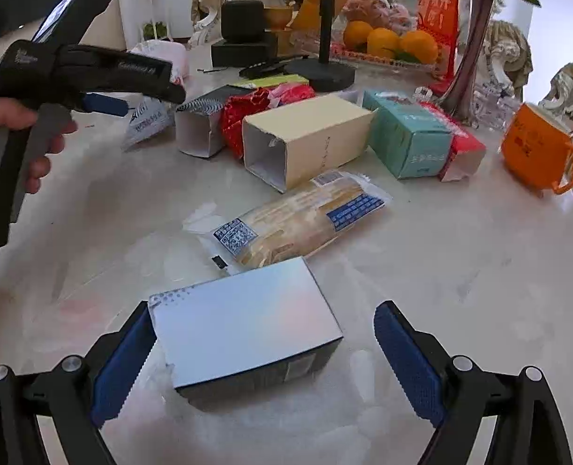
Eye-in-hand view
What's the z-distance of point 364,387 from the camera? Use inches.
4.6 inches.

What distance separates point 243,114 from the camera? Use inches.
8.4 inches.

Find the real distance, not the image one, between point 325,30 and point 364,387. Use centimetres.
43.3 centimetres.

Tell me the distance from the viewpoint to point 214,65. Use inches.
16.7 inches.

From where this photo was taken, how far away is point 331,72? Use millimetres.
362 millimetres.

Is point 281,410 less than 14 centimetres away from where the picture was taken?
Yes.

